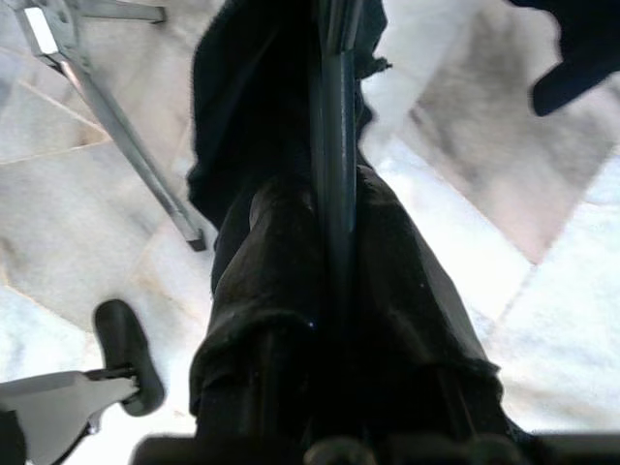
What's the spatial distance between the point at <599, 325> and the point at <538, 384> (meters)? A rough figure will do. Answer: about 0.14 m
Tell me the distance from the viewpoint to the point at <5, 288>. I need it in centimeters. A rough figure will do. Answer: about 66 cm
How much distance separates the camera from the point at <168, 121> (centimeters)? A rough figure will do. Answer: about 65 cm
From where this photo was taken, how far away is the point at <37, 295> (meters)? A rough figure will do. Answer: about 0.65 m
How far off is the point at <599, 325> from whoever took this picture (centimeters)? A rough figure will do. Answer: about 64 cm
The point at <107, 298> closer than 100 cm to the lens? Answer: yes
